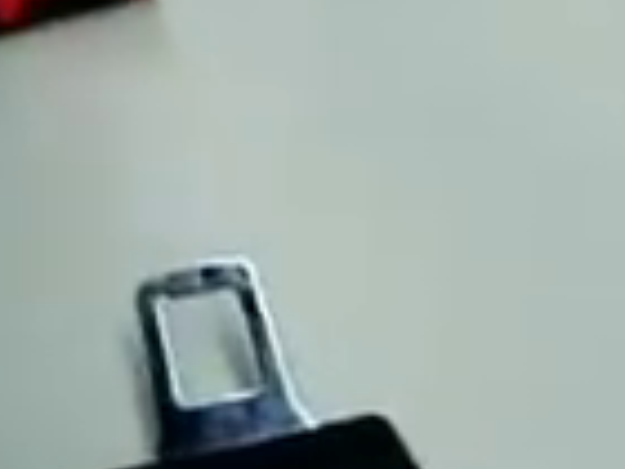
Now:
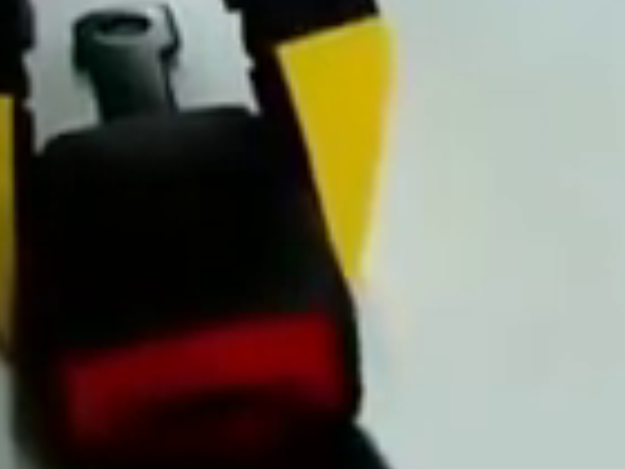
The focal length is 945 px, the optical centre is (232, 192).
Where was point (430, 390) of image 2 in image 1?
out of view
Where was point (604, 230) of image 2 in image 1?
out of view
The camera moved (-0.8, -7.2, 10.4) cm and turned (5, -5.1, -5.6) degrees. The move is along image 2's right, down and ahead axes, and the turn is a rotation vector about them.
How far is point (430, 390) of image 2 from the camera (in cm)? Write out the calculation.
Same point in image 1: out of view, so can't triangulate
Estimated depth ≈ 16.1 cm
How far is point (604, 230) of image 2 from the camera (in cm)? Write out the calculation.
Same point in image 1: out of view, so can't triangulate
Estimated depth ≈ 19.0 cm
